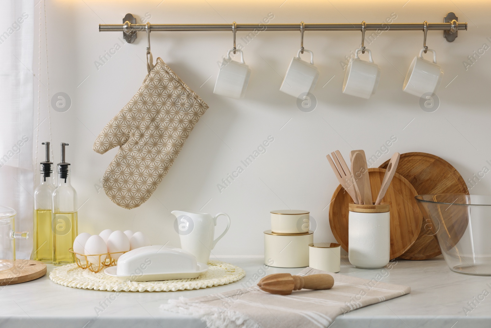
> At what distance from the camera does the knitted round placemat appear?
1.10 m
> Say how far the white butter dish located at (156, 264) is from the patterned oven mitt located at (148, 136).
0.32 m
> Tell me the distance between the camera and the glass oil bottle located at (63, 214).
1.28 m
> Taking the white butter dish located at (156, 264) as the reference, how far behind it is the patterned oven mitt located at (148, 136) in depth?
0.21 m
> How far does the camera sit from the spot at pixel (128, 124)?
1.31 m
> How far off is the spot at pixel (128, 124) from the glass oil bottle located at (63, 214)?
0.23 m
